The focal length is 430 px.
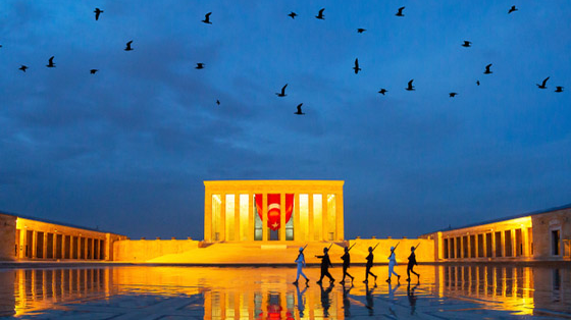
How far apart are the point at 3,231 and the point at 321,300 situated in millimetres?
47437

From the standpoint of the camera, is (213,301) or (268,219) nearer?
(213,301)

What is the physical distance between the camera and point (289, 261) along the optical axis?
128ft

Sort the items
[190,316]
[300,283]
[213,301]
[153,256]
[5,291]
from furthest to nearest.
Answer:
1. [153,256]
2. [300,283]
3. [5,291]
4. [213,301]
5. [190,316]

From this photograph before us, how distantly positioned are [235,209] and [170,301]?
169 ft

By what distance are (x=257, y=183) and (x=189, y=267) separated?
92.8 feet

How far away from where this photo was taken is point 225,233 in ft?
200

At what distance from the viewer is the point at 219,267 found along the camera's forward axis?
33810 mm

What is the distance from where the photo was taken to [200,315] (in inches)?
315

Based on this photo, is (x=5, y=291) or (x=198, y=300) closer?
(x=198, y=300)

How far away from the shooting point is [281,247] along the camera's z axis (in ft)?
158

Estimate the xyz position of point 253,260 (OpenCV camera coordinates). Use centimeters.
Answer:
(-308, 968, 3982)

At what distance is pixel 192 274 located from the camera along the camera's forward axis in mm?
23451

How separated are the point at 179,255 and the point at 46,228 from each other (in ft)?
76.9

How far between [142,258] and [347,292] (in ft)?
160

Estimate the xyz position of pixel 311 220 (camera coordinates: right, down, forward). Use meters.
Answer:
(3.68, 9.13, 61.92)

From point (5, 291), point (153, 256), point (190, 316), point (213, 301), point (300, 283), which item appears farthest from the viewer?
point (153, 256)

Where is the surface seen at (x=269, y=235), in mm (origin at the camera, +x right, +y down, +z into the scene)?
(-2377, 11341, 61579)

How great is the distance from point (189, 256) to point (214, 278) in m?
22.4

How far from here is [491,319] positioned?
24.7 feet

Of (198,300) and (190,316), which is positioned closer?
(190,316)

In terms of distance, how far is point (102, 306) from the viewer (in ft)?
30.4

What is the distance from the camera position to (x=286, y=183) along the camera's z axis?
61.7 metres
